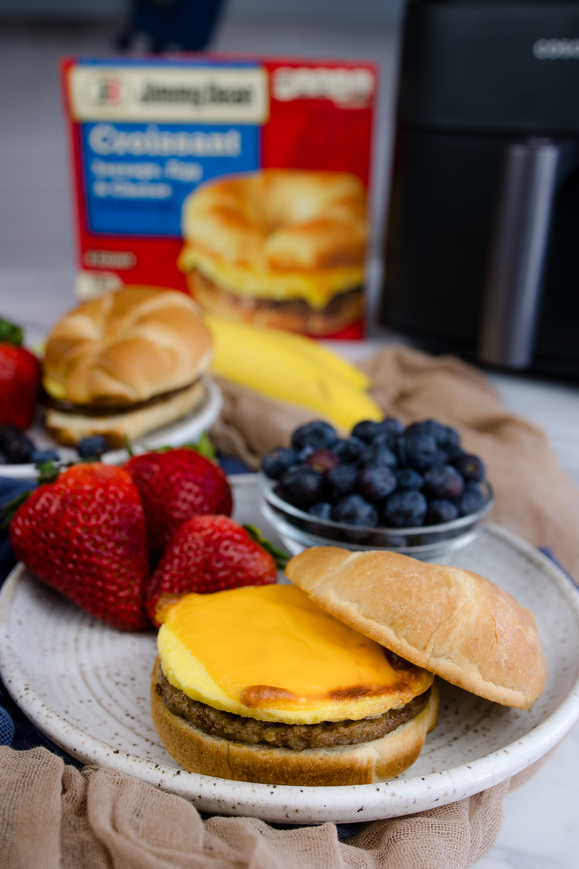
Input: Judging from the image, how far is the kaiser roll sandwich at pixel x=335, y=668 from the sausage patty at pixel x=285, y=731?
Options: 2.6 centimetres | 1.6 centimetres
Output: 2.6 centimetres
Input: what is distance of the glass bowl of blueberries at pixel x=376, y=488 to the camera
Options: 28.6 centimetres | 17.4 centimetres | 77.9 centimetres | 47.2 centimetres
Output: 47.2 centimetres
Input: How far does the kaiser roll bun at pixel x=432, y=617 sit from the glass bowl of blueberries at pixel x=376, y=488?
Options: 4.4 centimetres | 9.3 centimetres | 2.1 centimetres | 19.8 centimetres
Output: 9.3 centimetres
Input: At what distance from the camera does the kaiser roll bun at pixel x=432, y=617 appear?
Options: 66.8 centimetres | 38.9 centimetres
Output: 38.9 centimetres
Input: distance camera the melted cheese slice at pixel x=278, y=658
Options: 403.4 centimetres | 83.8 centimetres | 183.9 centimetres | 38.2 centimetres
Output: 38.2 centimetres
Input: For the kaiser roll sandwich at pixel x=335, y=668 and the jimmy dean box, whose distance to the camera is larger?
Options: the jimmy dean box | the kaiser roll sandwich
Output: the jimmy dean box
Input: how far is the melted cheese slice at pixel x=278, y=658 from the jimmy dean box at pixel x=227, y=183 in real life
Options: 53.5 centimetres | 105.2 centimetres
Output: 53.5 centimetres
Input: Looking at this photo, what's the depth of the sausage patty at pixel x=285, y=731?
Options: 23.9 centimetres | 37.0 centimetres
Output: 37.0 centimetres
